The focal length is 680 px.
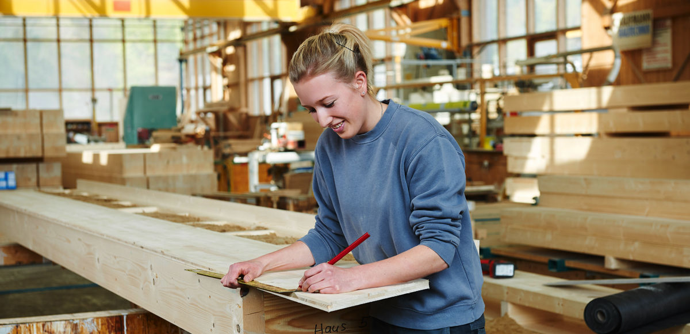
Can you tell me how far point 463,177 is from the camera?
166cm

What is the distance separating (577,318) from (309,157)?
6.68 metres

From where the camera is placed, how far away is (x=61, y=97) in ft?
90.1

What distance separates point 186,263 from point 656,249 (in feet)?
10.2

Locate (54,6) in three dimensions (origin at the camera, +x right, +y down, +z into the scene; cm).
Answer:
(-506, -280, 1177)

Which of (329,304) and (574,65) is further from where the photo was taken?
(574,65)

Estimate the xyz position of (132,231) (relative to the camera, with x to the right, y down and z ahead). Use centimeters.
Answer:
(-93, 28, 295)

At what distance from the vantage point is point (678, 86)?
511 centimetres

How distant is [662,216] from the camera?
429cm

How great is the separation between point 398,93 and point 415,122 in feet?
44.0

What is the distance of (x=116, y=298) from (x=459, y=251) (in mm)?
7033

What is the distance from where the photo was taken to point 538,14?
12.7m

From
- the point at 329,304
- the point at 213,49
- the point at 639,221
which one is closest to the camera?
the point at 329,304

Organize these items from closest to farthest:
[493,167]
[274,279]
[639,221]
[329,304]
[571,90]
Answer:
1. [329,304]
2. [274,279]
3. [639,221]
4. [571,90]
5. [493,167]

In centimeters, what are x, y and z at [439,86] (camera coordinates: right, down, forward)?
(176, -151, 1267)

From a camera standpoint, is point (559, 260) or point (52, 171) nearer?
point (559, 260)

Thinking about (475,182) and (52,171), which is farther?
(475,182)

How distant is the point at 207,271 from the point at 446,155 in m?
0.82

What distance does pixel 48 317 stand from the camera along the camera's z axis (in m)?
2.82

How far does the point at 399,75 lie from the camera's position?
15234 millimetres

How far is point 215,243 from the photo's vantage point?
2.63m

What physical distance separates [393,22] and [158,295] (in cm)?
1487

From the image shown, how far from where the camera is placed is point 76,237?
321 cm
